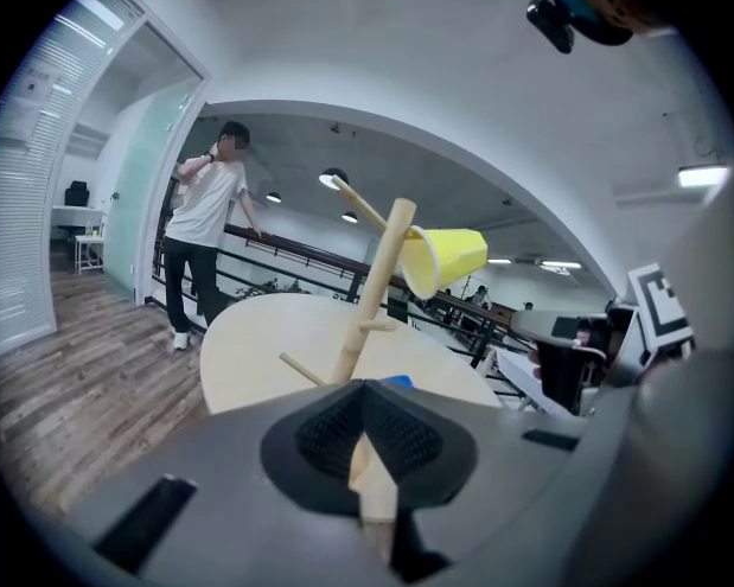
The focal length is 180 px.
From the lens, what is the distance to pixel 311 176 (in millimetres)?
4299

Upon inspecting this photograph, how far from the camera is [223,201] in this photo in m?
0.934

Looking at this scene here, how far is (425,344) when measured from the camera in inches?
32.89

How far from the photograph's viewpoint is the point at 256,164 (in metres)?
3.770

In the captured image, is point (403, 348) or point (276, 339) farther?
point (403, 348)

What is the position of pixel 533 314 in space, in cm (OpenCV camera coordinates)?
(13.8, 1.8, 11.7)

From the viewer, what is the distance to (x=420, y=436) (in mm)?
62

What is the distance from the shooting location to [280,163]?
151.89 inches

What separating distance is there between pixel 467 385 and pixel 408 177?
13.515ft

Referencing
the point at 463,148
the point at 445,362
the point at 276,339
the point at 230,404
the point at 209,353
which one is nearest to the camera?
the point at 230,404

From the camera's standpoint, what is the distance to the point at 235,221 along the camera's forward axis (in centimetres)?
472.2

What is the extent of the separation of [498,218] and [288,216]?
19.946 ft

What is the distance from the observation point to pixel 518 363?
955mm

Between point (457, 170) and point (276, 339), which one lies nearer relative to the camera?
point (276, 339)

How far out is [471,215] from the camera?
13.021ft

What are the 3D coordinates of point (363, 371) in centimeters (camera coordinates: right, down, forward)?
(-0.9, 21.2, 46.2)

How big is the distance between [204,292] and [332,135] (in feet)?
11.194

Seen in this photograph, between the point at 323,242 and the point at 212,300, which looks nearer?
the point at 212,300

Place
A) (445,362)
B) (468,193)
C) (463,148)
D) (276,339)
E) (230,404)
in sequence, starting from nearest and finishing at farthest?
(230,404) < (276,339) < (445,362) < (463,148) < (468,193)

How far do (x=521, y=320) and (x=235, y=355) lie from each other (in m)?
0.478

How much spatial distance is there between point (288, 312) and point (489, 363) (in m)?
1.401

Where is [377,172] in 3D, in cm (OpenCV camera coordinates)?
(24.4, -274.1, 359.8)

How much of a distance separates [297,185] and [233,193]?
4738 mm
